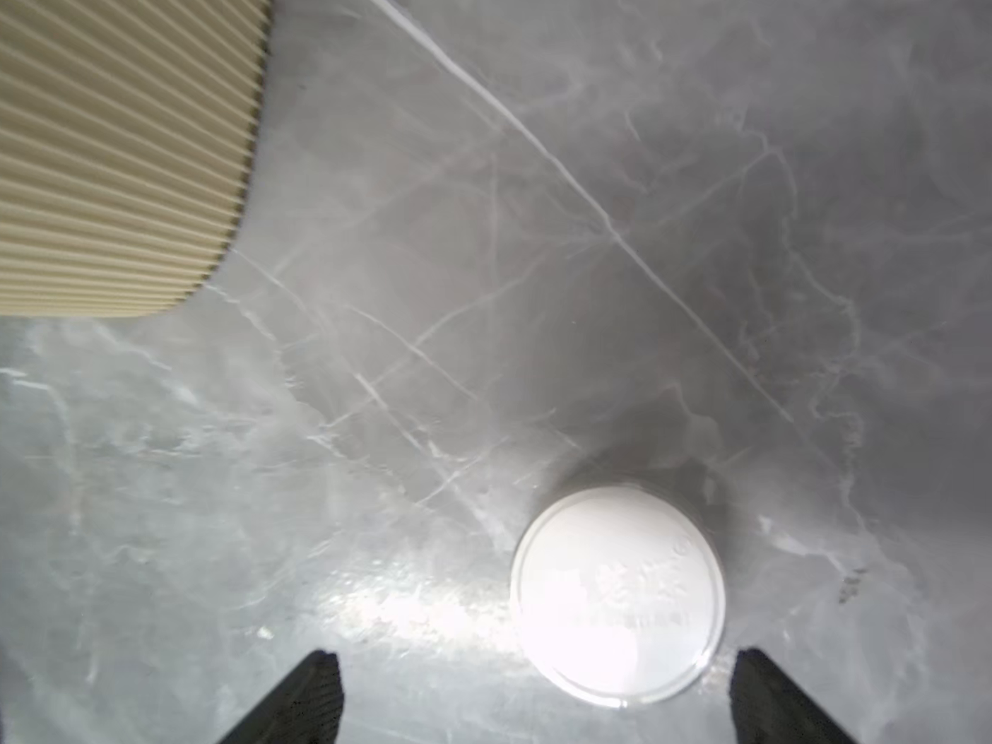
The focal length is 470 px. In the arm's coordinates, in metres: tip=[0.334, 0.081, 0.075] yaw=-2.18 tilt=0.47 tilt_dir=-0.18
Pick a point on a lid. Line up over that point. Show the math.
Lid: pixel (619, 595)
Going straight down, the gripper lands at: (557, 582)
Error right in the image ~ 0.019 m
Error up in the image ~ -0.003 m
Image right, in the arm's axes = (cos(yaw), sin(yaw)) = (cos(-2.18), sin(-2.18)) = (-0.572, -0.820)
Image up, in the arm's axes = (-sin(yaw), cos(yaw)) = (0.820, -0.572)
Move = error right * image right + error up * image up = 0.019 * (-0.572, -0.820) + (-0.003) * (0.820, -0.572) = (-0.013, -0.014) m
Goal = tip + move = (0.334, 0.081) + (-0.013, -0.014) = (0.321, 0.067) m
Length of the move = sqrt((-0.013)**2 + (-0.014)**2) = 0.019 m
Already lined up (within 0.02 m)? 0.019 < 0.02, so yes
